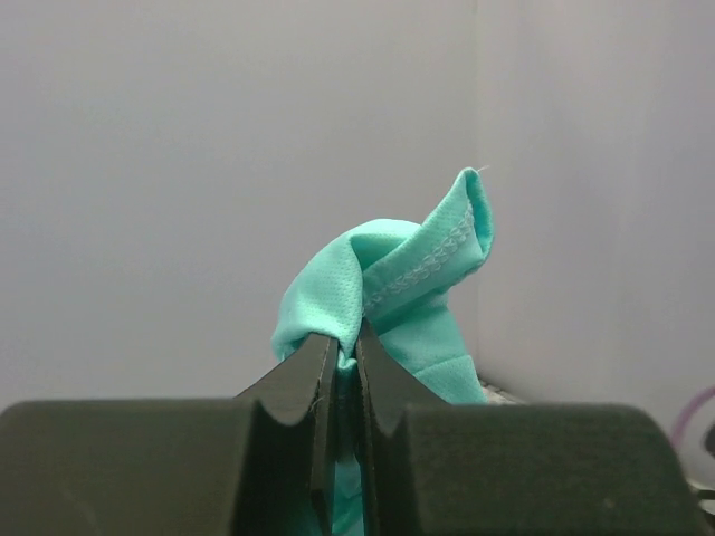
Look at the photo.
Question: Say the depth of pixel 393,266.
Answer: 13.3 cm.

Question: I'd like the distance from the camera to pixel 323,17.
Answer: 55.5 cm.

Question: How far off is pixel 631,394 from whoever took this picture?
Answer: 74.0 cm.

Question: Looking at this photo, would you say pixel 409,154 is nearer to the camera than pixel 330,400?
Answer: No.

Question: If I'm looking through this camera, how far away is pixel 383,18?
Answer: 60.7 cm.

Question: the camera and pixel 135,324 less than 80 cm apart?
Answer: Yes.

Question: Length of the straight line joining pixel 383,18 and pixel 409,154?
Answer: 19.3 cm.

